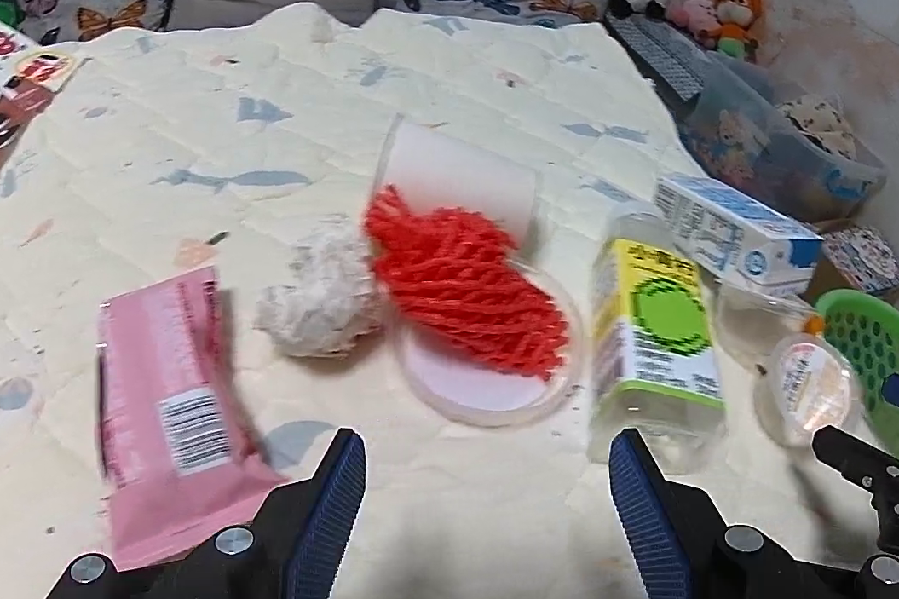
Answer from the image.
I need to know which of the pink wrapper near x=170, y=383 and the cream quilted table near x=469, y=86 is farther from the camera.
cream quilted table
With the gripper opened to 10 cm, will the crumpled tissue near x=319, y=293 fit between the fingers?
Yes
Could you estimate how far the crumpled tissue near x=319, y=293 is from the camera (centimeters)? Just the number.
19.9
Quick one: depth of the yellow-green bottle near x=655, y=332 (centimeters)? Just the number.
22.5
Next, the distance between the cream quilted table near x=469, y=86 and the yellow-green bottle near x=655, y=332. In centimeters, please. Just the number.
31.6
